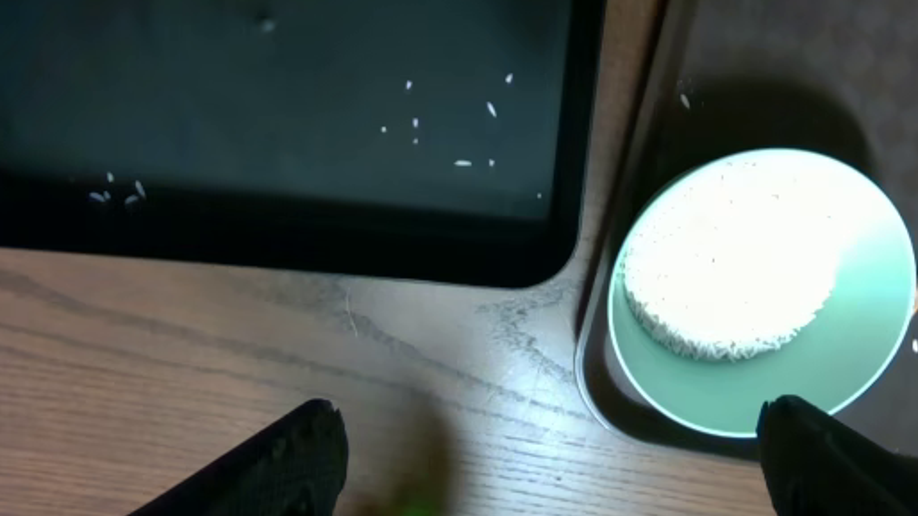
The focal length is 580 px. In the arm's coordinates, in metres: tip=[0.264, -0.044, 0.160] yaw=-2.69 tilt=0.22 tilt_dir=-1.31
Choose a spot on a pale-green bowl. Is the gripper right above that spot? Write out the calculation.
Pale-green bowl: at (826, 366)
Where the gripper would land: (529, 209)
Gap right in the image ≈ 0.130 m
Gap up in the image ≈ -0.066 m
Image right, in the arm's axes = (cos(yaw), sin(yaw)) = (cos(-2.69), sin(-2.69)) = (-0.900, -0.436)
Image up, in the arm's axes = (-sin(yaw), cos(yaw)) = (0.436, -0.900)
Move = gap right × image right + gap up × image up = 0.130 × (-0.900, -0.436) + (-0.066) × (0.436, -0.900) = (-0.146, 0.003) m
Target = tip + move = (0.264, -0.044) + (-0.146, 0.003) = (0.118, -0.041) m
Distance to move = √((-0.146)² + 0.003²) = 0.146 m
Lined up (within 0.02 m)? 0.146 ≥ 0.02, so no
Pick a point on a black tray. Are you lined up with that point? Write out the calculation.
Black tray: at (208, 36)
Where the gripper would land: (529, 209)
Gap right in the image ≈ -0.133 m
Gap up in the image ≈ 0.072 m
Image right, in the arm's axes = (cos(yaw), sin(yaw)) = (cos(-2.69), sin(-2.69)) = (-0.900, -0.436)
Image up, in the arm's axes = (-sin(yaw), cos(yaw)) = (0.436, -0.900)
Move = gap right × image right + gap up × image up = -0.133 × (-0.900, -0.436) + 0.072 × (0.436, -0.900) = (0.151, -0.007) m
Target = tip + move = (0.264, -0.044) + (0.151, -0.007) = (0.415, -0.051) m
Distance to move = √(0.151² + (-0.007)²) = 0.151 m
Lined up (within 0.02 m)? 0.151 ≥ 0.02, so no
